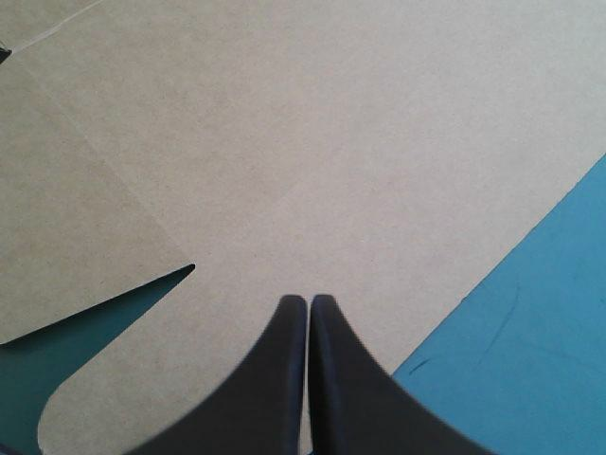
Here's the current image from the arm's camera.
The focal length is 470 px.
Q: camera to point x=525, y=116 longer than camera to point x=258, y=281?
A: Yes
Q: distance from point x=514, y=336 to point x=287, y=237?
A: Roughly 117 mm in a straight line.
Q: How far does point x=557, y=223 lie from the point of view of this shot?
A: 241 mm, roughly.
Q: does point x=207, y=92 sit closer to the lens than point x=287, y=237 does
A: No
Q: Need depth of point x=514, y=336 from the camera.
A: About 220 mm from the camera.
